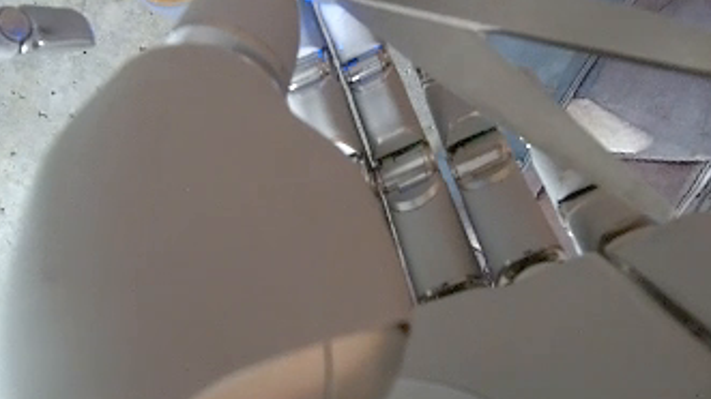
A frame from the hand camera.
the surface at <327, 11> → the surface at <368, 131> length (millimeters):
33
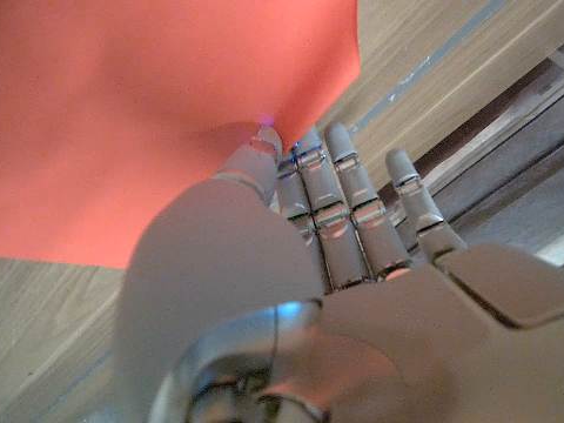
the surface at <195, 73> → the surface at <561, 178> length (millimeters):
467
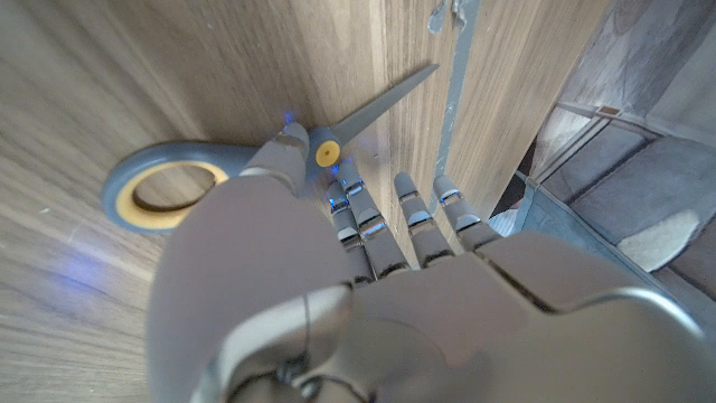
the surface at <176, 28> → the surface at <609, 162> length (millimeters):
552
